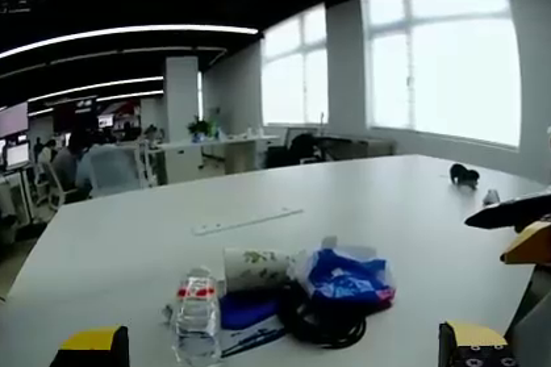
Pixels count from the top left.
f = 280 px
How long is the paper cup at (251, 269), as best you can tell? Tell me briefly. 8.2 centimeters.
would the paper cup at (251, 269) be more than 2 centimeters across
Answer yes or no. yes
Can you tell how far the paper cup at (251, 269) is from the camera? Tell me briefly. Around 35.5 centimeters.
